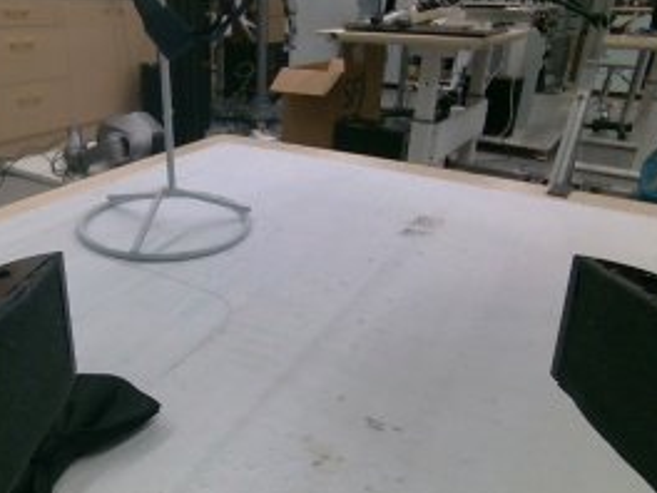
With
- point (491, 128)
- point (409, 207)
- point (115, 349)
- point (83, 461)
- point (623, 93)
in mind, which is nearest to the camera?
point (83, 461)

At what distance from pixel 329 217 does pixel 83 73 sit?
2.95m

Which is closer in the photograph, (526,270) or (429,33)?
(526,270)

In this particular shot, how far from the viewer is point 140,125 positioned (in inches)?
90.84

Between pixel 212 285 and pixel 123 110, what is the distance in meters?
3.20

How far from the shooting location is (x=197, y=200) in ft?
1.56

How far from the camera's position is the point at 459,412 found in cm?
25.3

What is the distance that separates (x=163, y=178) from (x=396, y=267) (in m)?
0.27

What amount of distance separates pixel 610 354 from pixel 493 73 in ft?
10.89

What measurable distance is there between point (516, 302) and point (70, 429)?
26.7 centimetres

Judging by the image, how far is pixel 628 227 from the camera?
0.49 m

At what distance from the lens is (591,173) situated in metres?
2.93

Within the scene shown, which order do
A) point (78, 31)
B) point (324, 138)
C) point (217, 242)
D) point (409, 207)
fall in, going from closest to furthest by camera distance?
point (217, 242) < point (409, 207) < point (324, 138) < point (78, 31)

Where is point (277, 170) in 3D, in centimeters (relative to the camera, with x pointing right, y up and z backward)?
(-5.5, 8.0, -57.3)

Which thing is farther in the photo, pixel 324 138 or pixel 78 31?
pixel 78 31

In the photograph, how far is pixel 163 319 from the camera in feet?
0.98

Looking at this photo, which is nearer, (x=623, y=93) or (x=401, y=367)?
(x=401, y=367)

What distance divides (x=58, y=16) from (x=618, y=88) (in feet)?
12.09

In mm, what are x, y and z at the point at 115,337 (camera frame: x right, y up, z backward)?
(-115, -49, -280)

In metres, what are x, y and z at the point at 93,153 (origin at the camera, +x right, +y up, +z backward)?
(-1.072, 0.427, -2.350)

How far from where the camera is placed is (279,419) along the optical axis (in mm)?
237

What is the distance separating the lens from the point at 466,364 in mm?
287

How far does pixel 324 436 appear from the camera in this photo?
23.0 centimetres
